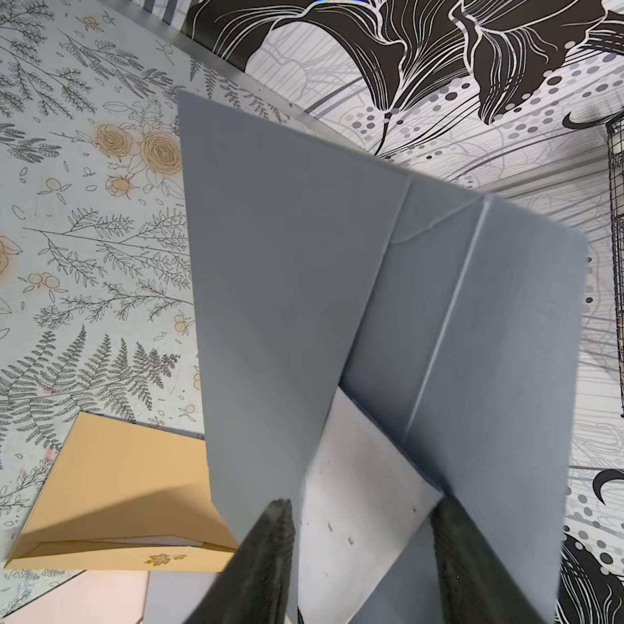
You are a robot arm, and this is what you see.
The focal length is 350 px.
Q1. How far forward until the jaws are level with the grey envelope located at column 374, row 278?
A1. 15 millimeters

